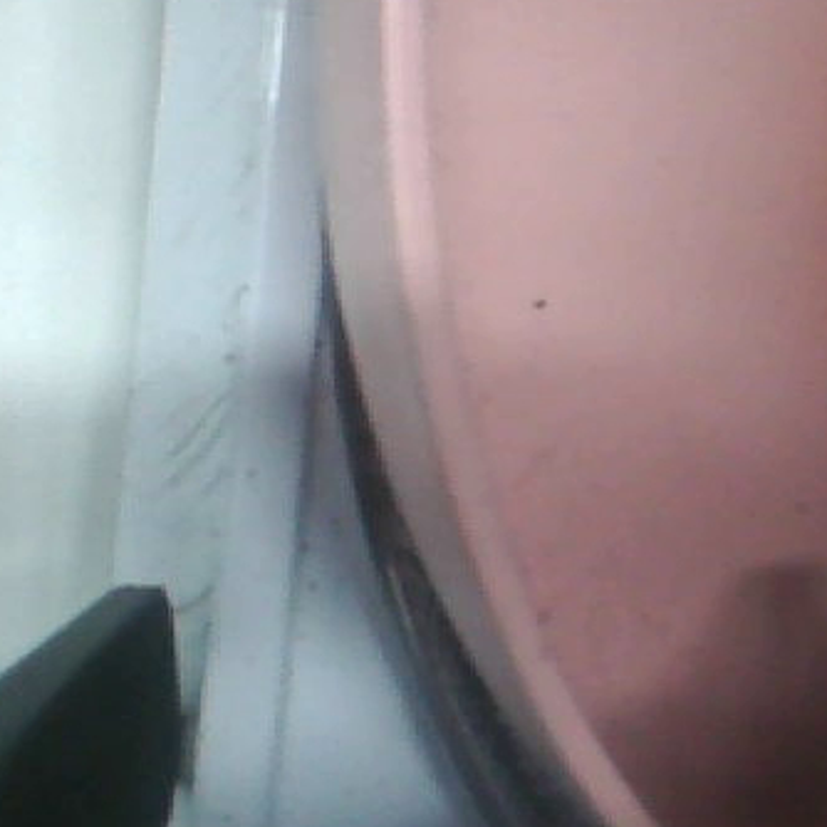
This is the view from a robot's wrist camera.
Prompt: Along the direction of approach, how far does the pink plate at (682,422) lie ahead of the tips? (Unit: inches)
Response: Still 1.3 inches.

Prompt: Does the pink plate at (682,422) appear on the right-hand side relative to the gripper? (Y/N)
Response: Y

